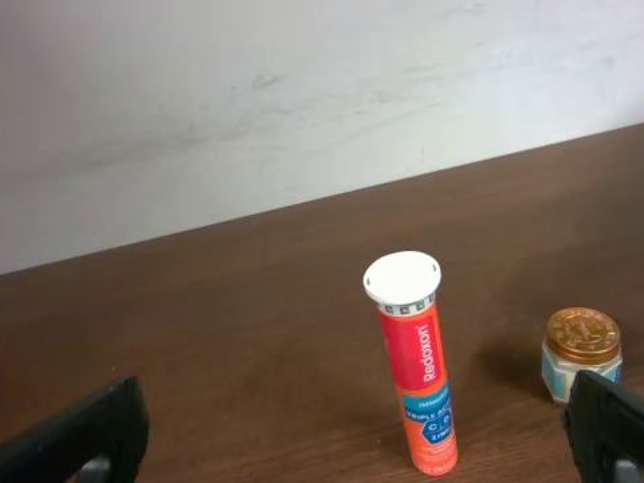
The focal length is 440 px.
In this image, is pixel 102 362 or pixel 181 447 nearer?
pixel 181 447

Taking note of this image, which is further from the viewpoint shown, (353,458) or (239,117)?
(239,117)

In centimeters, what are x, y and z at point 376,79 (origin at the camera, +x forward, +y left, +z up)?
(55.2, -7.0, 20.6)

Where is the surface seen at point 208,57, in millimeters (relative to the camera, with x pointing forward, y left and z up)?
(537, 135, 222)

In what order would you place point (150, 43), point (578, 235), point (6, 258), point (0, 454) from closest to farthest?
point (0, 454) < point (578, 235) < point (150, 43) < point (6, 258)

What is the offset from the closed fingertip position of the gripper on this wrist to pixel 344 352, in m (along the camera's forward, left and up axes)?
(0.256, -0.010, -0.055)

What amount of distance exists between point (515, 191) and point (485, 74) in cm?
16.4

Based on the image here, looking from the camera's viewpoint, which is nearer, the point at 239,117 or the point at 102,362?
the point at 102,362

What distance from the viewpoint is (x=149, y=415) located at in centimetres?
34.9

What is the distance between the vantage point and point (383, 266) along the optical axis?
189 millimetres

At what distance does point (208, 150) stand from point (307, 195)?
14.4 cm

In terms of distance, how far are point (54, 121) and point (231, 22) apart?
0.257 meters

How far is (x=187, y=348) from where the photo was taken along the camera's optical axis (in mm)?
409

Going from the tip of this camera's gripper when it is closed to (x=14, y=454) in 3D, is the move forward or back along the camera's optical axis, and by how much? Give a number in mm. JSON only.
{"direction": "back", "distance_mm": 28}

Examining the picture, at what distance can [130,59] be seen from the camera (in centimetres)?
53.8

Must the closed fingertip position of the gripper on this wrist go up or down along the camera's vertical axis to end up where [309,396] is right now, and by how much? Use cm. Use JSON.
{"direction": "down", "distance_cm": 7.9}

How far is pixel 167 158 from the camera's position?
0.597 metres

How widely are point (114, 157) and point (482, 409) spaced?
54.0cm

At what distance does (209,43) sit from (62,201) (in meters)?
0.299

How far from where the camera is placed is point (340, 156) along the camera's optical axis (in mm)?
599

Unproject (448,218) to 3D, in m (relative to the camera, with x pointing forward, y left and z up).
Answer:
(0.491, -0.146, 0.027)

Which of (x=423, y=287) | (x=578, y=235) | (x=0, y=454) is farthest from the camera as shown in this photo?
(x=578, y=235)

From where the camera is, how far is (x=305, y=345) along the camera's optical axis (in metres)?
0.369

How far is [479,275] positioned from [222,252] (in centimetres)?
31.9

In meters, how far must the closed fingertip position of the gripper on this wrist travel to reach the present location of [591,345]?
0.193

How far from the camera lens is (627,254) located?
0.360 m

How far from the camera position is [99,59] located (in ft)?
1.767
